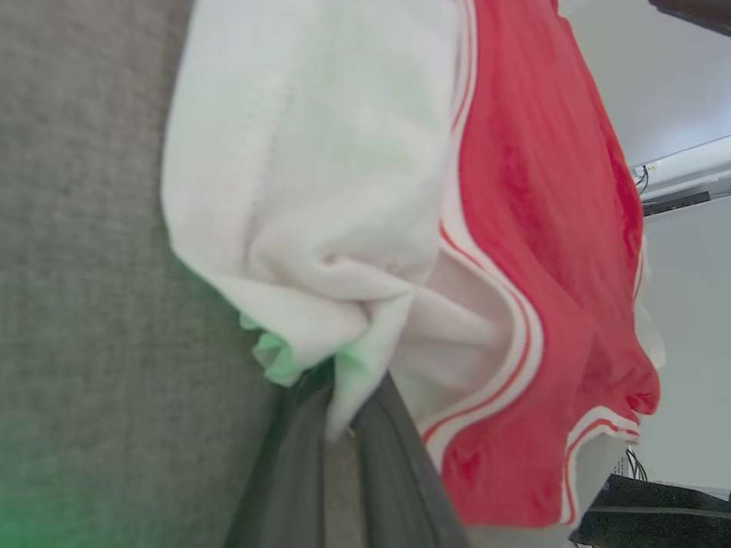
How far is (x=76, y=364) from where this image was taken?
0.189 feet

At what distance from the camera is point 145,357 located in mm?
66

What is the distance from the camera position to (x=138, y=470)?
0.064 m

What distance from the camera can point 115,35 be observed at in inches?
2.42

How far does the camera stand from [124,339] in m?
0.063

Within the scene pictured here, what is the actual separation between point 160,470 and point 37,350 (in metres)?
0.030

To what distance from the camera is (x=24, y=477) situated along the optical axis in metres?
0.052

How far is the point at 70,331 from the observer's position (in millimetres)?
57

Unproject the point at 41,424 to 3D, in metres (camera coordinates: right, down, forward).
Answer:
(-0.049, 0.023, 0.054)

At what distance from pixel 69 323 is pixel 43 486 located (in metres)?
0.025

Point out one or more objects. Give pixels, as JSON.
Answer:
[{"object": "garment", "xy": [537, 229]}]

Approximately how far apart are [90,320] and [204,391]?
0.024 m

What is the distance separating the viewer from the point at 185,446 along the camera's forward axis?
0.070m

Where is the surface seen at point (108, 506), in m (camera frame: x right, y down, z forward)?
(-0.043, 0.039, 0.060)

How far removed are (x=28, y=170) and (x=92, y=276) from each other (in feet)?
0.061
